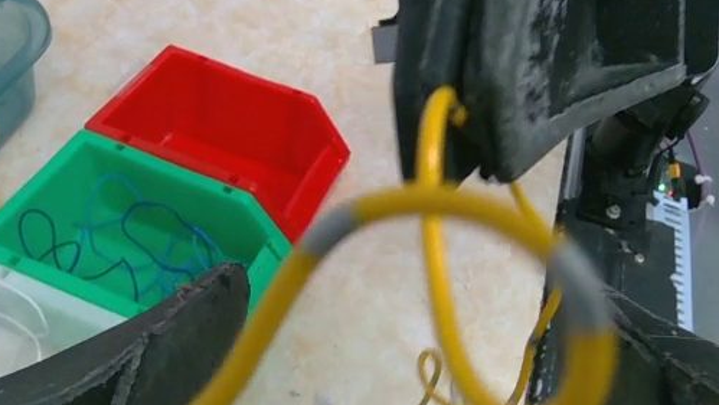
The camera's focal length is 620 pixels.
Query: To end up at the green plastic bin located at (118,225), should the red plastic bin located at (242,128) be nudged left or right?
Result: left
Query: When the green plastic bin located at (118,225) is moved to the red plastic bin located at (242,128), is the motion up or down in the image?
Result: up
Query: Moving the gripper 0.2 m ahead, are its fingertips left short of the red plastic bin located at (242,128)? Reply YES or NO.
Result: YES
